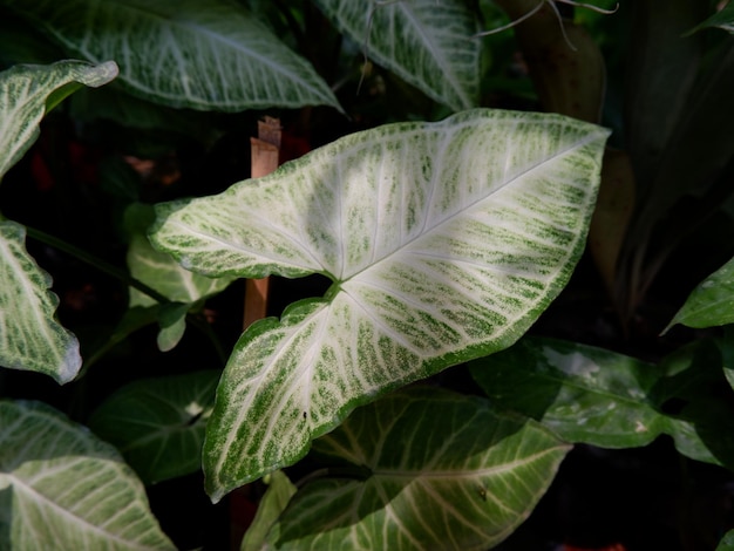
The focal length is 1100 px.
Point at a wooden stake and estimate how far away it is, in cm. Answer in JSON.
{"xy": [255, 307], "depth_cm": 54.9}
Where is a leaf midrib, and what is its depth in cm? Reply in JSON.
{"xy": [467, 206], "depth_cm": 49.7}
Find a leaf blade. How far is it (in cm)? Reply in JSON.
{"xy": [386, 265], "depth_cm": 49.7}
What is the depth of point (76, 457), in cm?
55.3
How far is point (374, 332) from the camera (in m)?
0.482
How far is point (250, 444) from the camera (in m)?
0.466
